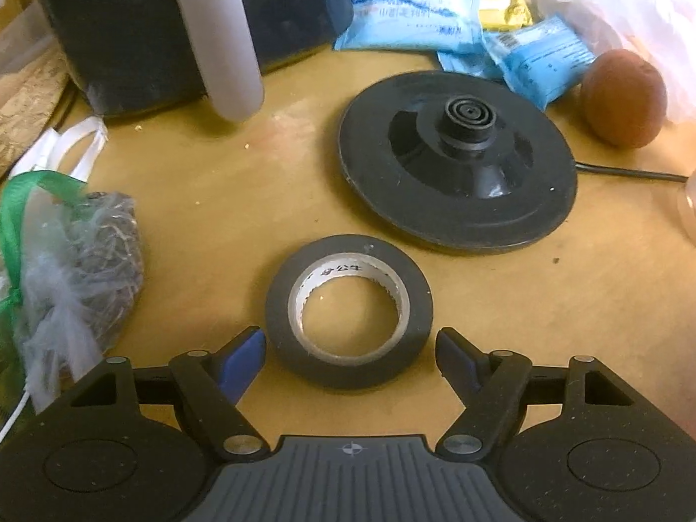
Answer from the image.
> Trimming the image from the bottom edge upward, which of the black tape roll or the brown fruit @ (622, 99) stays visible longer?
The brown fruit
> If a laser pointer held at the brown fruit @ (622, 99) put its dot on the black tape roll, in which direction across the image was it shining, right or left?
Left
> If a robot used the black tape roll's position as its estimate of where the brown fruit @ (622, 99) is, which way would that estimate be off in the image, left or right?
Left
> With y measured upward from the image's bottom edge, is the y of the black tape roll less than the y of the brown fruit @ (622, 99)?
Yes
